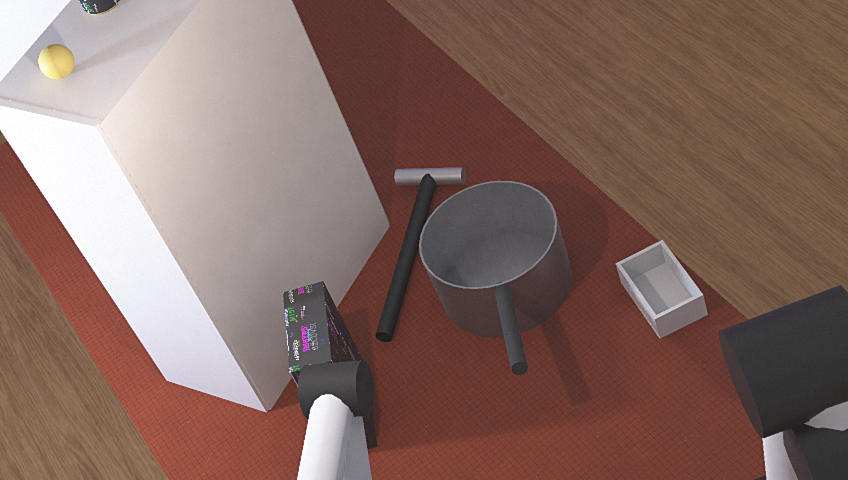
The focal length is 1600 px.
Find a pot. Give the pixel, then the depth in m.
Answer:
[492, 253], 2.374 m

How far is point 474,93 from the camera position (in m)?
2.62

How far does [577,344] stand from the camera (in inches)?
87.56

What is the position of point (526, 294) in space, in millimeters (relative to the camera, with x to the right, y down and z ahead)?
(142, 75, 2211)

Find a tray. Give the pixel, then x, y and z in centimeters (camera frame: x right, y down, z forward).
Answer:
(661, 289), at (33.3, 6.9, 224.3)

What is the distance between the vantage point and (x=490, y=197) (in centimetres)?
233.5

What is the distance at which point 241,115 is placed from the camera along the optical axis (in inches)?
82.79

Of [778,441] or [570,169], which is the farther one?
[570,169]

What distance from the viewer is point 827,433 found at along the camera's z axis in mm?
1441

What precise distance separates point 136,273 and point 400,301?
1.335 feet

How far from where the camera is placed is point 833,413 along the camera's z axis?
1.43m

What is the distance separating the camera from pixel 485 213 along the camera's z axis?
2.36m

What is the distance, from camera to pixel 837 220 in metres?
3.41

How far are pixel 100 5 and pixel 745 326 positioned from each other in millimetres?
970

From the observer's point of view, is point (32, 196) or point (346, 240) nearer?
point (346, 240)

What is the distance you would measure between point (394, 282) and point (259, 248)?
250mm

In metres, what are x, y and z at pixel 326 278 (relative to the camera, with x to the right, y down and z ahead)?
(-0.144, 0.057, 2.354)

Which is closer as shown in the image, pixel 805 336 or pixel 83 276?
pixel 805 336

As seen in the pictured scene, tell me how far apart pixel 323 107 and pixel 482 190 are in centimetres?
26.3
